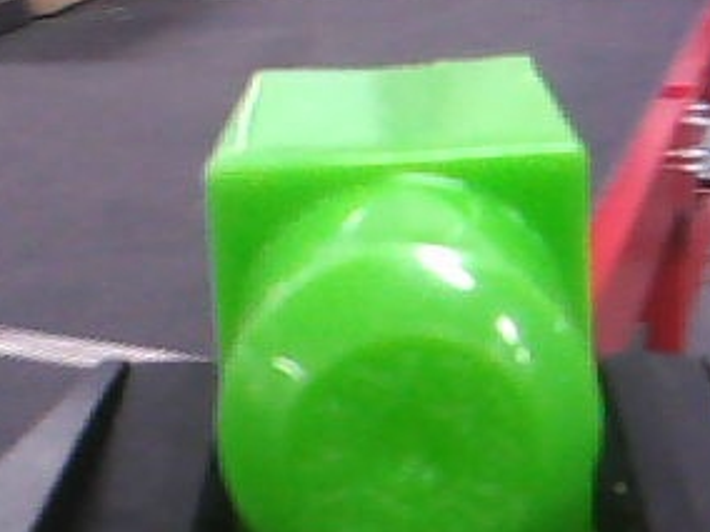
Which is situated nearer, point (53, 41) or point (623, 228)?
point (623, 228)

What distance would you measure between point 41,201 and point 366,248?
3.377 ft

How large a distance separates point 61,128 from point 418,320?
120.3cm

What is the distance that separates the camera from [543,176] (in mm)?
107

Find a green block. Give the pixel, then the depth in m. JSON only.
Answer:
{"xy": [403, 268], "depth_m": 0.093}

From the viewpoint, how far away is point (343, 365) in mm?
91

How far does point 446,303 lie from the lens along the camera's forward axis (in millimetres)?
92

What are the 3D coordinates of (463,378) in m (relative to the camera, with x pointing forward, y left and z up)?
(0.092, -0.008, -0.008)

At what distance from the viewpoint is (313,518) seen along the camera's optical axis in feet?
0.316

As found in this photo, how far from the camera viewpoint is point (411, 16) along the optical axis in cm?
164.4

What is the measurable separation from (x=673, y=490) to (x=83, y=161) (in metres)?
1.114

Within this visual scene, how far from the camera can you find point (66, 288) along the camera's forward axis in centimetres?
91.7

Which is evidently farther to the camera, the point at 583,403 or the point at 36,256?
the point at 36,256

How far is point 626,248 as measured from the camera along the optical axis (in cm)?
90.8

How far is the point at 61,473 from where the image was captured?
103 millimetres

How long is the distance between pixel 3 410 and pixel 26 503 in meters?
0.693

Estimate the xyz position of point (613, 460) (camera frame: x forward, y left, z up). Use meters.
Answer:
(0.103, -0.021, -0.016)

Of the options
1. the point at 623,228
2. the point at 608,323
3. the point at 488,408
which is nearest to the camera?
the point at 488,408
